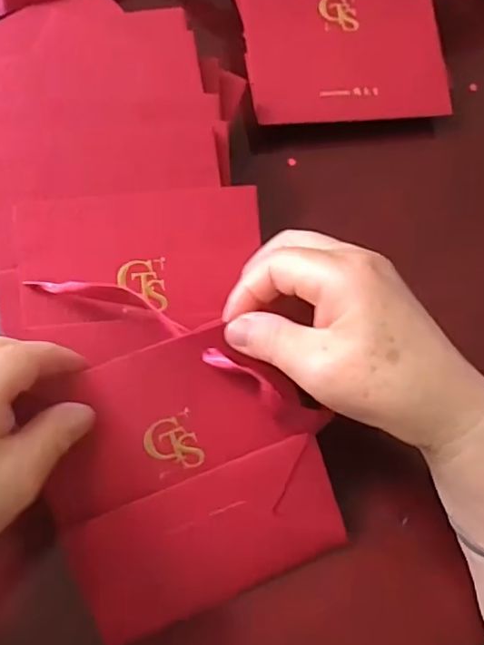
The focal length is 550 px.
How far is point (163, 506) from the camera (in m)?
0.270
